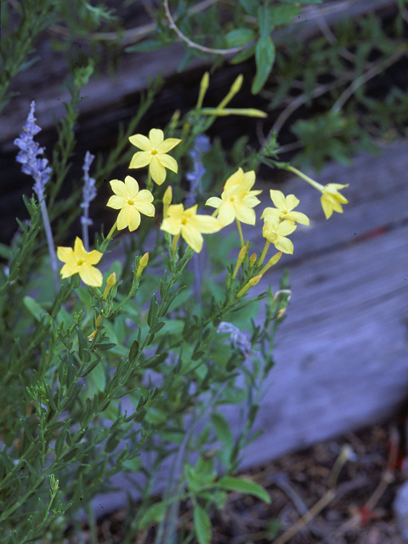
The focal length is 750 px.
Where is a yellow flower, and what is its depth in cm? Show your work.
Location: (189, 225)
Edges: (166, 218), (217, 231)
Apparent size = √((217 - 166)² + (231 - 218)²) = 53 px
True size ≈ 2.5 cm
Distance = focal length · true size / apparent size = 750 · 2.5 / 53 = 35.4 cm
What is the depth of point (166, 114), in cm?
68.9
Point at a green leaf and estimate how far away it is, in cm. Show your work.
Location: (263, 62)
Edges: (256, 93), (268, 36)
Apparent size = √((268 - 256)² + (93 - 36)²) = 58 px
True size ≈ 4.1 cm
Distance = focal length · true size / apparent size = 750 · 4.1 / 58 = 53.0 cm
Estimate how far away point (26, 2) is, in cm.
50.3
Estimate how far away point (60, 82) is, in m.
0.667
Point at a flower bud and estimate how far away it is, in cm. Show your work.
Location: (240, 258)
Edges: (233, 277), (247, 241)
Apparent size = √((247 - 233)² + (277 - 241)²) = 39 px
True size ≈ 2.0 cm
Distance = focal length · true size / apparent size = 750 · 2.0 / 39 = 38.5 cm
